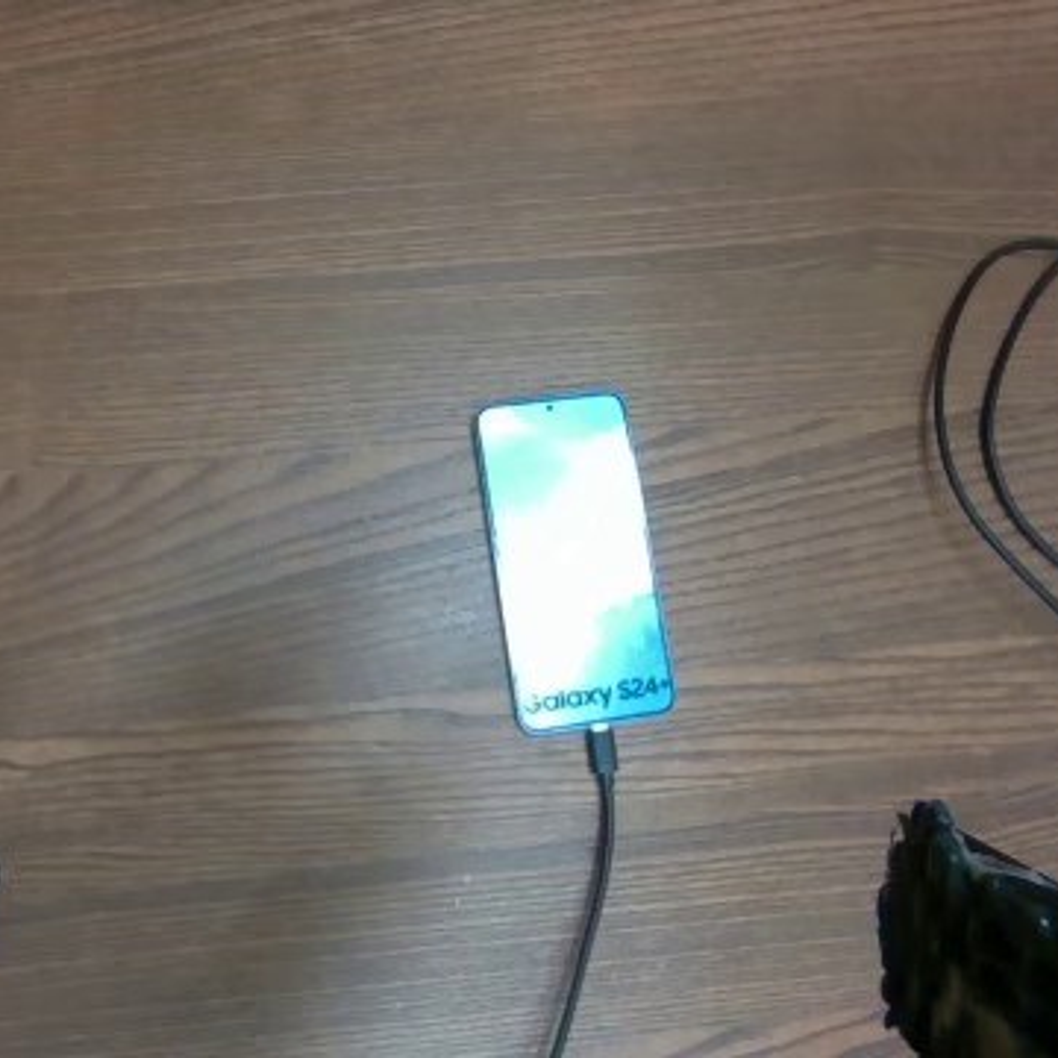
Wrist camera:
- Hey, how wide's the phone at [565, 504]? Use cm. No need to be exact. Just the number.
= 8
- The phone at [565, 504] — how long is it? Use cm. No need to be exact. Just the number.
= 16
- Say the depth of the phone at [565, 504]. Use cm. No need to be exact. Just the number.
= 46
